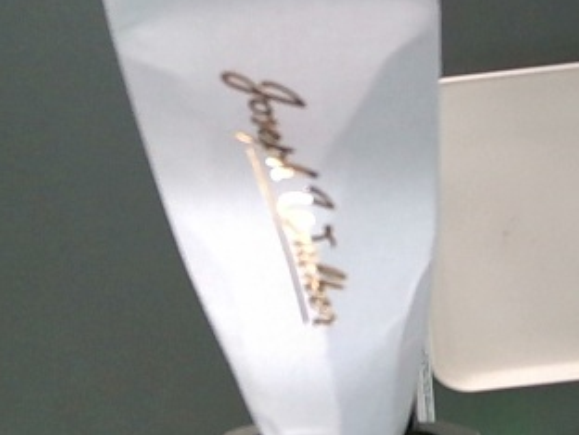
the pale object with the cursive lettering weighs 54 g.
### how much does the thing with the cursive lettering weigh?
54 g

### Judging from the image, how far is the point at <414, 248> from the point at <281, 160> (inches)?
0.8

### Determine the additional camera distance of the point at <15, 292> over the point at <281, 160>. Answer in inches.
20.4

### Of the two, the point at <225, 335> and the point at <167, 322>, which one is farther back?
point at <167, 322>

### What's the z-distance of the point at <414, 248> from the camera (inches)?
3.6

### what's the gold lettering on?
the pale, glossy object

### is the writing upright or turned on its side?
the writing is turned on its side, running down the picture.

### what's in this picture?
a pale, glossy object with shiny gold cursive writing on it, in front of a dark greenish-grey surface with a cream tray-like thing at the right.

